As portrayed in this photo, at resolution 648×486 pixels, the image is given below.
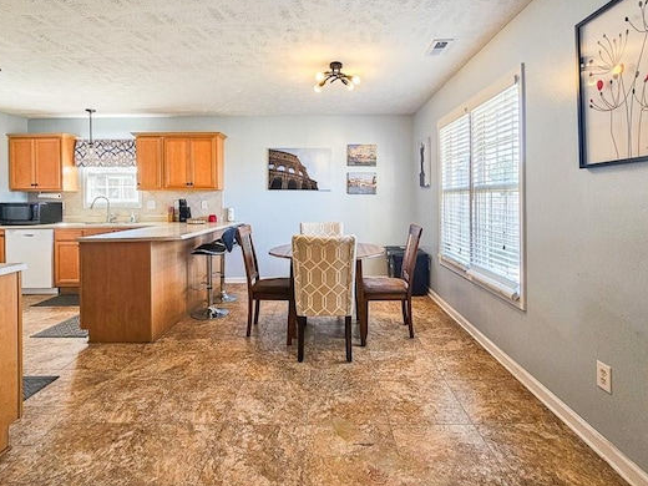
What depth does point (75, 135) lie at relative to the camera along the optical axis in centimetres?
530

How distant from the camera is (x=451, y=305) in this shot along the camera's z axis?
153 inches

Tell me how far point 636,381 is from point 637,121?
104 cm

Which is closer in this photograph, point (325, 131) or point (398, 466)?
point (398, 466)

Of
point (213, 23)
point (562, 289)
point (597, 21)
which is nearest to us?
point (597, 21)

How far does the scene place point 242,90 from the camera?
4.06 m

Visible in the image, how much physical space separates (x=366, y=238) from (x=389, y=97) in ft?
6.45

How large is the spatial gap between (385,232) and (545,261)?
130 inches

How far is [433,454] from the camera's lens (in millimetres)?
1810

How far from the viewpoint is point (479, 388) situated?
7.93 feet

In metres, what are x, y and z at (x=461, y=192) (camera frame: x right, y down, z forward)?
(1.30, -0.48, 3.56)

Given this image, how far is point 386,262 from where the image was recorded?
210 inches

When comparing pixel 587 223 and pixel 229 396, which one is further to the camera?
pixel 229 396

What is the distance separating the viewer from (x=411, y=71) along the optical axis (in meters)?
3.48

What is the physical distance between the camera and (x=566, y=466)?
1.72 m

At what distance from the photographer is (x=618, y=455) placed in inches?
65.9

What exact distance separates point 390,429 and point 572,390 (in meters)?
0.94

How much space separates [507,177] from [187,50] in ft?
8.70

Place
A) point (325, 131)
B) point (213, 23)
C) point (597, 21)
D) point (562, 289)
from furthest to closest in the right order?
point (325, 131) > point (213, 23) > point (562, 289) > point (597, 21)

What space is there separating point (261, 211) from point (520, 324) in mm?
3772

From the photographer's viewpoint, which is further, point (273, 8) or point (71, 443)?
point (273, 8)

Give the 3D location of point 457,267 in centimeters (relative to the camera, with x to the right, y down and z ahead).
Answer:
(127, 22, 363)

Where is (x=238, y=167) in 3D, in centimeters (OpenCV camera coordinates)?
(-122, -109, 535)
